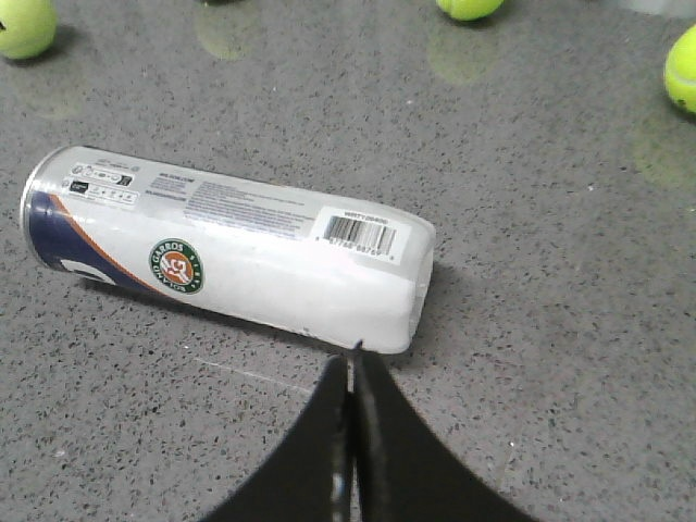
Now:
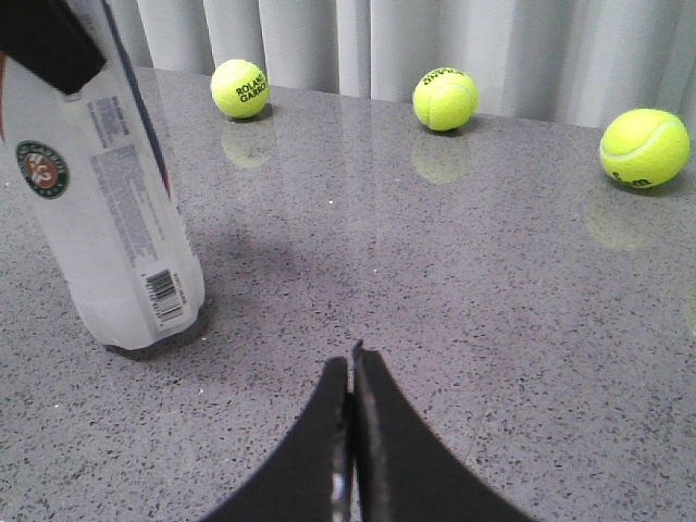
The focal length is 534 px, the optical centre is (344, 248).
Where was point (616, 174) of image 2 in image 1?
[681, 102]
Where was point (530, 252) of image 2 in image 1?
[568, 220]
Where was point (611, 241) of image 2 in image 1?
[667, 203]
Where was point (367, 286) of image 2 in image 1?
hidden
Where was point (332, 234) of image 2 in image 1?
[331, 190]
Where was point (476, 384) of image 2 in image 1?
[499, 420]
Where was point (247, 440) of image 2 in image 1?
hidden
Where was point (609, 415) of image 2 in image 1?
[650, 467]
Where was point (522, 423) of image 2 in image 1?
[550, 478]
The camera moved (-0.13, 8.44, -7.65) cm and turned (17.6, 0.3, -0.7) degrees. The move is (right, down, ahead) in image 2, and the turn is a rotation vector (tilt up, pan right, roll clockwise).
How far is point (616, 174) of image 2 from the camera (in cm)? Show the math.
In image 1: (681, 102)
Lens distortion: small
With the camera's turn undone = (681, 102) rotated by (-17.6, -0.3, 0.7) degrees = (667, 274)
Shift in y = 274 - 174 = 100 px
Pixels from centre = 274 - 248 = 26 px
Depth = (focal length · move down - pixels from centre · move ahead) / shift = (534 · 8.44 - 26 · (-7.65)) / 100 = (4506.96 - (-198.9)) / 100 = 4705.86 / 100 = 47.1 cm
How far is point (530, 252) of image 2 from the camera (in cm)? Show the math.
In image 1: (568, 220)
Lens distortion: small
With the camera's turn undone = (568, 220) rotated by (-17.6, -0.3, 0.7) degrees = (571, 390)
Shift in y = 390 - 252 = 138 px
Pixels from centre = 390 - 248 = 142 px
Depth = (focal length · move down - pixels from centre · move ahead) / shift = (534 · 8.44 - 142 · (-7.65)) / 138 = (4506.96 - (-1086.3)) / 138 = 5593.26 / 138 = 40.5 cm
